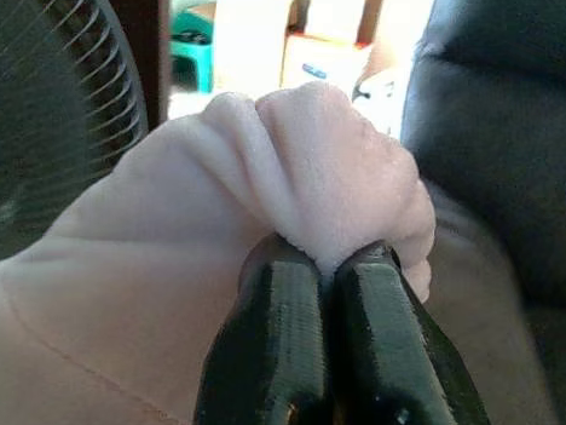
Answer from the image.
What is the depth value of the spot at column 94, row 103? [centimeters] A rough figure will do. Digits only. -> 30
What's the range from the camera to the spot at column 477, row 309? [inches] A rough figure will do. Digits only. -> 20
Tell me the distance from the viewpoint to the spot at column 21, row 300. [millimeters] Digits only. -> 125
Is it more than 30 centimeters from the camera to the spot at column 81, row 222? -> Nope
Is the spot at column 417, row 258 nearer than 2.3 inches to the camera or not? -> Nope
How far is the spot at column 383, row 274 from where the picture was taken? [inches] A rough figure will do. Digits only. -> 3
